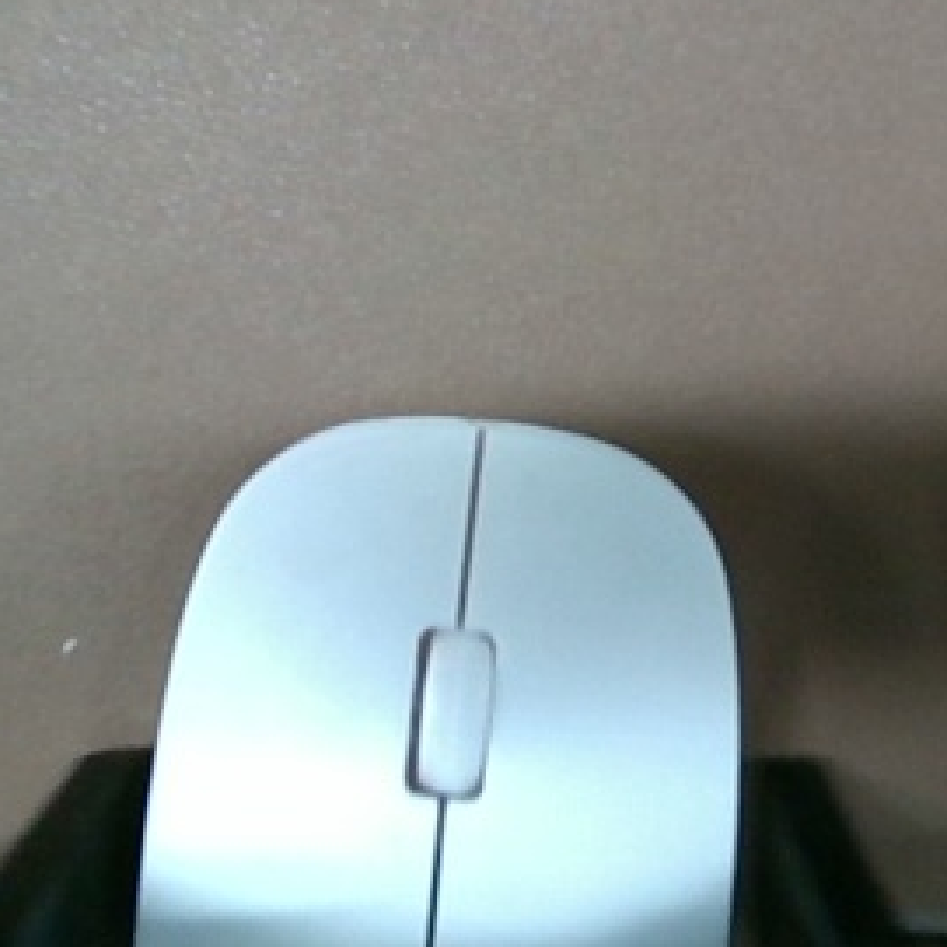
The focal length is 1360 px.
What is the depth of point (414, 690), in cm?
12.8
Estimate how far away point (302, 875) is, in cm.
12.4
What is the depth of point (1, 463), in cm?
14.9
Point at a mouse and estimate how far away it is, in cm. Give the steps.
Pixel: (438, 833)
Edges: (155, 765), (734, 793)
Span in pixels = √((734 - 155)² + (793 - 765)²) = 580 px
Actual span ≈ 5.5 cm
Distance = focal length · actual span / span in pixels = 1360 · 5.5 / 580 = 12.9 cm
